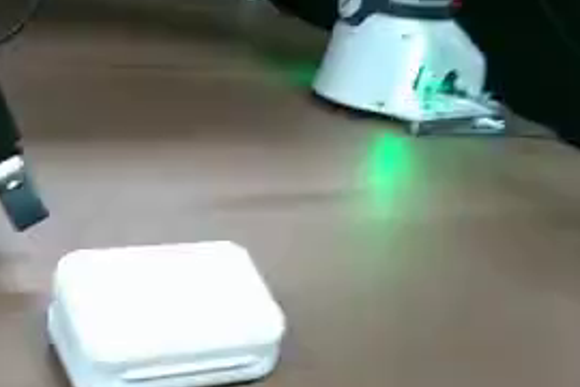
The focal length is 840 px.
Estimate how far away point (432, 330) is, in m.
0.509
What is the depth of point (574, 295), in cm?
57.8
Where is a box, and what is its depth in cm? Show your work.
Location: (166, 314)
Endpoints: (47, 330), (283, 311)
Apparent size = sqrt((283 - 47)^2 + (330 - 311)^2) = 237 px
Physical size: about 12.0 cm
Distance from the camera = focal length * physical size / apparent size = 840 * 12.0 / 237 = 42.5 cm
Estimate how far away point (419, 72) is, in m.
0.907
